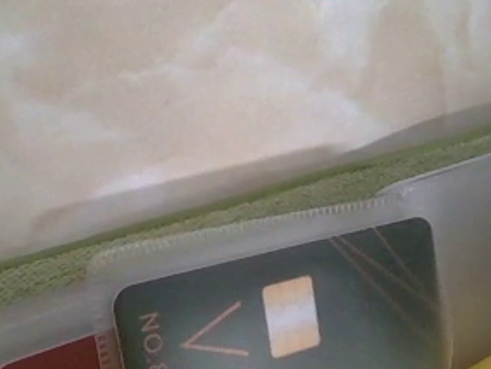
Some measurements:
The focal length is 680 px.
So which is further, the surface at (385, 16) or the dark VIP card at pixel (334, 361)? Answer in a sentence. The surface at (385, 16) is the more distant one.
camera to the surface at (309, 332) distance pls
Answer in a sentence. The surface at (309, 332) sits about 101 millimetres away.
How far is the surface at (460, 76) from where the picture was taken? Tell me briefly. Somewhere near 141 millimetres.
